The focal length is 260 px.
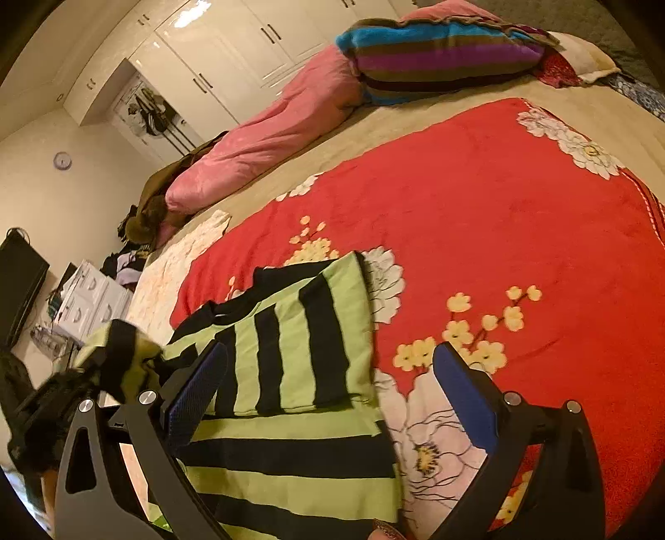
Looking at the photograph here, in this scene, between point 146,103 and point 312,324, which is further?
point 146,103

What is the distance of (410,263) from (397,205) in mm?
100

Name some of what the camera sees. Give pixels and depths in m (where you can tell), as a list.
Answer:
- striped pillow (437, 58)
- pink duvet (266, 137): 0.672 m
- red flowered blanket (499, 216): 0.239 m

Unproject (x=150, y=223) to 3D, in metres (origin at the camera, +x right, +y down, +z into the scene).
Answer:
(-0.803, -0.222, 0.919)

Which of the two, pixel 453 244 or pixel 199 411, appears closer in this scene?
pixel 199 411

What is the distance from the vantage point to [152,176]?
0.894 metres

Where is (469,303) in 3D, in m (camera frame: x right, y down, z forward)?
(0.130, 0.029, 0.213)

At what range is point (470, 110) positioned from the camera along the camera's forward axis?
0.369 metres

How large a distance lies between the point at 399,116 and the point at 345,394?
61.4cm

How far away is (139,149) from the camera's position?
2.363 m

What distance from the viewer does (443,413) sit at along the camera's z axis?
0.549 ft

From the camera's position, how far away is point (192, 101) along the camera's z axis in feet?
5.901

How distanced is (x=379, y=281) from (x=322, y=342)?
0.093 m

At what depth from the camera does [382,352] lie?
235 mm

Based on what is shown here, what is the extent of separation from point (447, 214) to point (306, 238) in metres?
0.217

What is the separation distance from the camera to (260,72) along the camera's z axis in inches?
69.85

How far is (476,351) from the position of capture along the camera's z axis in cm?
18.5
